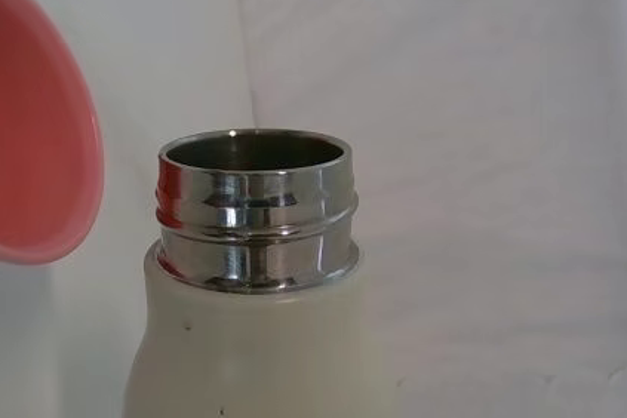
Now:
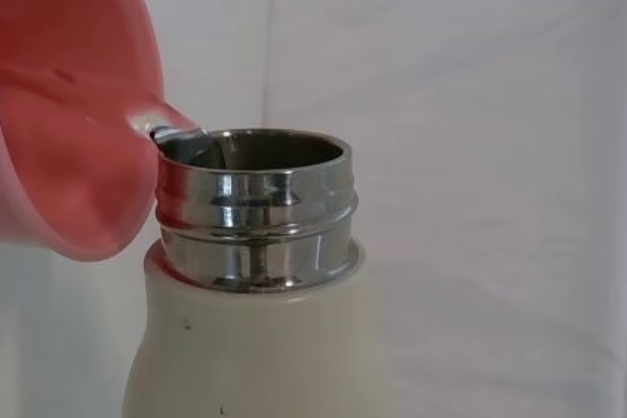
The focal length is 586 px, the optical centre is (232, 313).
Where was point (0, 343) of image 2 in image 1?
[14, 370]
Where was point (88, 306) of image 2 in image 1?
[100, 324]
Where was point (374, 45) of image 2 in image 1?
[350, 19]
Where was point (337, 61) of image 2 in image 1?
[317, 43]
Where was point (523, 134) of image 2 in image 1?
[519, 71]
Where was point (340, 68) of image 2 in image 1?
[321, 50]
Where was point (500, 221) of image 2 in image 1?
[512, 164]
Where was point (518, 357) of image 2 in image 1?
[559, 299]
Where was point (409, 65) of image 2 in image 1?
[389, 30]
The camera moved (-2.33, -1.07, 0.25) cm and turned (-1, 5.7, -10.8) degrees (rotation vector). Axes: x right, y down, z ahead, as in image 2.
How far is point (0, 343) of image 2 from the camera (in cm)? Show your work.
In image 1: (14, 370)
Lens distortion: small
Corrected for the turn = (14, 370) rotated by (1, -5.7, 10.8) degrees = (-61, 313)
Shift in x = -61 - 0 = -61 px
Pixels from centre = -61 - 232 = -293 px
Depth = (focal length * move right - pixels from centre * move ahead) / shift = (586 * (-2.33) - (-293) * 0.25) / (-61) = (-1365.38 - (-73.25)) / (-61) = -1292.13 / (-61) = 21.2 cm
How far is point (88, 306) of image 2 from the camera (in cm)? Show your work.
In image 1: (100, 324)
Lens distortion: small
Corrected for the turn = (100, 324) rotated by (1, -5.7, 10.8) degrees = (39, 283)
Shift in x = 39 - 88 = -49 px
Pixels from centre = 39 - 232 = -193 px
Depth = (focal length * move right - pixels from centre * move ahead) / shift = (586 * (-2.33) - (-193) * 0.25) / (-49) = (-1365.38 - (-48.25)) / (-49) = -1317.13 / (-49) = 26.9 cm
